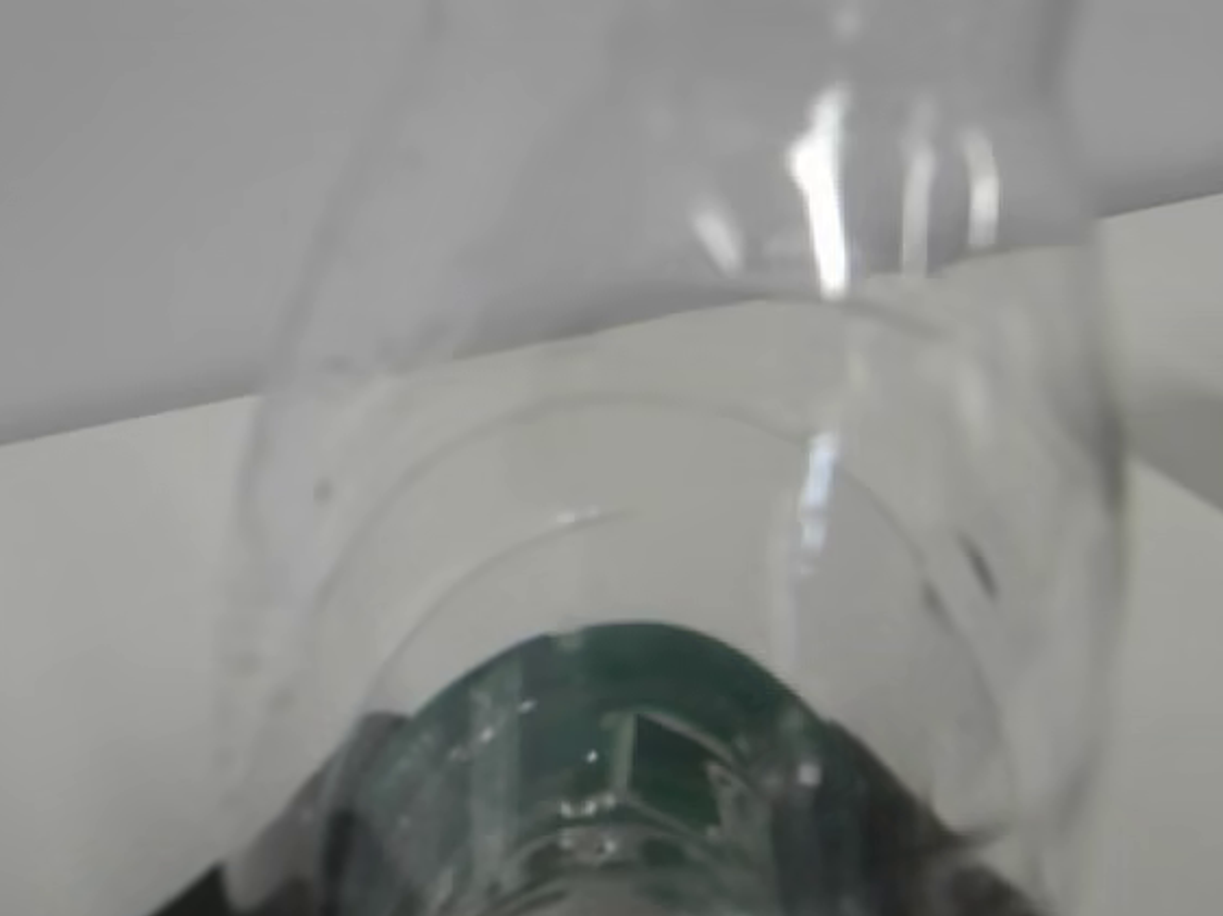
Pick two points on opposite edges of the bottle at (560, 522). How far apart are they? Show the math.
Actual size ≈ 21.7 cm
Edge pixels: (242, 522), (1117, 522)
Size in the image = 1117 − 242 = 875 px
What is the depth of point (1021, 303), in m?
0.388
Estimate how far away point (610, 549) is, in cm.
25.0
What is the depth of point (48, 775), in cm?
17.9
